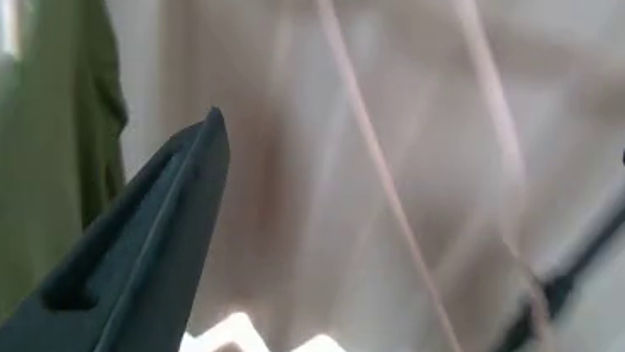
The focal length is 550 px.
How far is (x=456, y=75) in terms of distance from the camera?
1.899 feet

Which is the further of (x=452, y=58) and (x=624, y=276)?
(x=624, y=276)

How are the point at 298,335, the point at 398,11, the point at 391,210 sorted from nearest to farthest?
the point at 398,11
the point at 391,210
the point at 298,335

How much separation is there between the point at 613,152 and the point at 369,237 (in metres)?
0.35

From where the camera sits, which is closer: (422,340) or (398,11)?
(398,11)

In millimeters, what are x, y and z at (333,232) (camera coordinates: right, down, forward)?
(33, 80, 797)

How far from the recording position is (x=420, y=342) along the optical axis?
985 mm

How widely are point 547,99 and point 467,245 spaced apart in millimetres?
271

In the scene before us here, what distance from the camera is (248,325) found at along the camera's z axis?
1042 mm

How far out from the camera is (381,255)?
822 mm

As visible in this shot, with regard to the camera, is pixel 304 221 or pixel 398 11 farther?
pixel 304 221

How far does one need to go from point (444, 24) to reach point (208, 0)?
0.777ft

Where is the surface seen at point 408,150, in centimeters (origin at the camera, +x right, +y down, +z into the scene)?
(11.9, -3.2, 66.5)

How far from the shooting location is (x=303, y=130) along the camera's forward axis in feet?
2.19

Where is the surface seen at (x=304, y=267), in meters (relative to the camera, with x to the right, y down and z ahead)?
(-0.009, 0.142, 0.870)

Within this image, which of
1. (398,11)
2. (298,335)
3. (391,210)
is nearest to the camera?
(398,11)

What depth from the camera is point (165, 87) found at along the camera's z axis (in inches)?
25.61

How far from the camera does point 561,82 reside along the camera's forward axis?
1.850ft

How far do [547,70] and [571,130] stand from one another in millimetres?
95

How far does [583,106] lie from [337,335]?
63.0cm

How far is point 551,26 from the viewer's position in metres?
0.52

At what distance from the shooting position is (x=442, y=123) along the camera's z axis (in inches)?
24.68

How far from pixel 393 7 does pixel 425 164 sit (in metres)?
0.22
